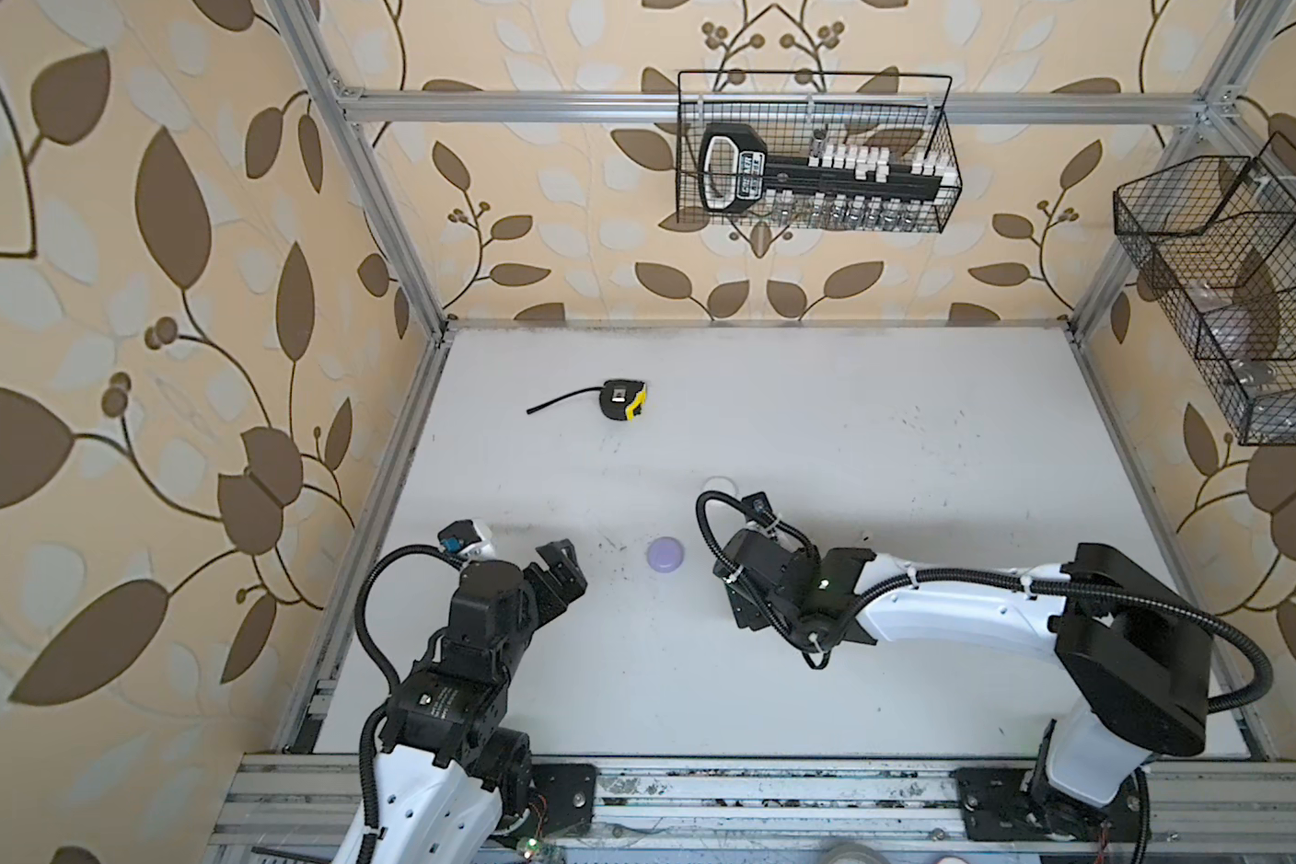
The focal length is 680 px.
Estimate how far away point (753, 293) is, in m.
1.215
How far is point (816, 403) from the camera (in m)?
1.106
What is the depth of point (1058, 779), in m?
0.624
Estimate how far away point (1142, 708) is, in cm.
44.1
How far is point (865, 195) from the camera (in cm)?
86.8
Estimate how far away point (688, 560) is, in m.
0.943
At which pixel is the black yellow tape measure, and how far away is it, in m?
(618, 399), 1.080 m
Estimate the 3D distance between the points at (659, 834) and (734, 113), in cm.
88.8
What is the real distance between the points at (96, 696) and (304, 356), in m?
0.434
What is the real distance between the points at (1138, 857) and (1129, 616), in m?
0.392
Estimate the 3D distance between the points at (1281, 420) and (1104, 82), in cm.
51.8
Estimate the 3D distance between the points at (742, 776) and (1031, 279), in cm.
91.9
